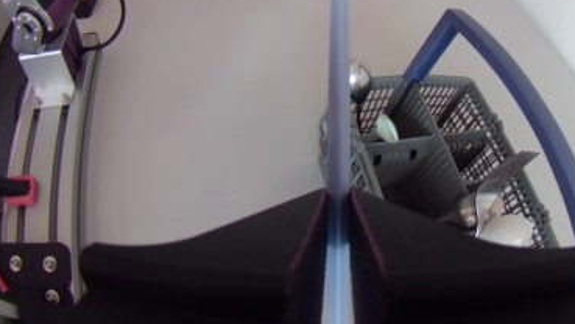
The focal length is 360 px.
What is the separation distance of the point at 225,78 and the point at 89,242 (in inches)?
10.02

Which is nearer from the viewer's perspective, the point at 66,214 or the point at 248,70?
the point at 66,214

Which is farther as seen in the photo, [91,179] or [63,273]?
[91,179]

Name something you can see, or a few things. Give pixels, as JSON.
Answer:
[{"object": "pale blue cutlery handle", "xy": [337, 45]}]

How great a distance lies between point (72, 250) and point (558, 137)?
0.376m

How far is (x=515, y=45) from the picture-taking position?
574 mm

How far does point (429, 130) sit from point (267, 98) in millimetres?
207

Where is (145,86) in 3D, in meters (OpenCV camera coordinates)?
(-0.179, -0.087, 0.410)

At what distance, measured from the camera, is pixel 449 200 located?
270mm

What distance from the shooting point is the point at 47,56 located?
0.297 m

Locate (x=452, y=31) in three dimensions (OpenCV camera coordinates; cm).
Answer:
(12.7, -9.9, 24.0)

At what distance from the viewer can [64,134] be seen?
12.80 inches

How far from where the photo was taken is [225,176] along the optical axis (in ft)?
1.204

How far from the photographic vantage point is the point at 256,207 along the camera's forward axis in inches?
13.98

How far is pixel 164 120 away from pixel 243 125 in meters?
0.094

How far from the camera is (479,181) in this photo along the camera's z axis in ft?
1.001

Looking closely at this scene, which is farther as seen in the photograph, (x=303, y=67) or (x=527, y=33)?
(x=527, y=33)

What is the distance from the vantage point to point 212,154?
0.378 metres
